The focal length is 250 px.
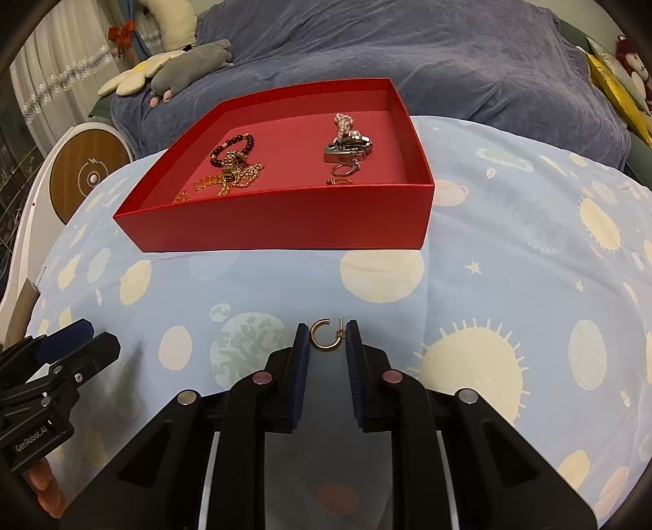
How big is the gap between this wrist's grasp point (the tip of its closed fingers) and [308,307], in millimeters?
19

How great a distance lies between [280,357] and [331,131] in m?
0.25

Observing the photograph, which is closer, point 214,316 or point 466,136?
point 214,316

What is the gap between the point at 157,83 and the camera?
0.69 m

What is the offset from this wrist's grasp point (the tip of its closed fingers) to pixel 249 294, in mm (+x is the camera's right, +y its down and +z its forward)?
(-48, -18, 19)

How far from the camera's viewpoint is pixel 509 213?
0.15 m

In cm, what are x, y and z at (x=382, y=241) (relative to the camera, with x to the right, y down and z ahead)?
(3.4, -1.4, 14.7)

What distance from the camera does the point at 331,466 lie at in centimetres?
8.7

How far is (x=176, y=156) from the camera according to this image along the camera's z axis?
22.3 cm

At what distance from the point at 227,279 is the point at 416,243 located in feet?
0.40

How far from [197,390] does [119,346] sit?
58 mm

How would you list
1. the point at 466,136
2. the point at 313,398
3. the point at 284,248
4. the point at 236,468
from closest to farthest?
the point at 236,468 < the point at 313,398 < the point at 284,248 < the point at 466,136

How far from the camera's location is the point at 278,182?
0.21m

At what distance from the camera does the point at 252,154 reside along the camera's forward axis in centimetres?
25.5

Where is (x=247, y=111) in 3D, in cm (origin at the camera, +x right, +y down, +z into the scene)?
(-11.2, -21.8, 29.5)

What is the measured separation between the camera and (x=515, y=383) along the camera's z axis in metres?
0.09

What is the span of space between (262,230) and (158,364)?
0.371ft

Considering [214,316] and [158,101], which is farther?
[158,101]

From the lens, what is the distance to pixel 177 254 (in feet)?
0.59

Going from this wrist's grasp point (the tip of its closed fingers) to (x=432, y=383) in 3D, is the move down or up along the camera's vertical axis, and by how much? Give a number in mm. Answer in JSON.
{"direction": "down", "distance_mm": 20}

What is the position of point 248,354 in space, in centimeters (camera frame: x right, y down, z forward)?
(-4.2, 4.9, 12.6)

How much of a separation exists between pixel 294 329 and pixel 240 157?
7.33 inches

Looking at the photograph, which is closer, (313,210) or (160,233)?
(313,210)

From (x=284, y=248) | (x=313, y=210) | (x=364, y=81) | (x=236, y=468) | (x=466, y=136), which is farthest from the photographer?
(x=364, y=81)

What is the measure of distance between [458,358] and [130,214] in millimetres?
237

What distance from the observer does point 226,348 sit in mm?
129

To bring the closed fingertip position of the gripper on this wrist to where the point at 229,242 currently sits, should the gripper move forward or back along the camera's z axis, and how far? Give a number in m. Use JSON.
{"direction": "forward", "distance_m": 0.035}
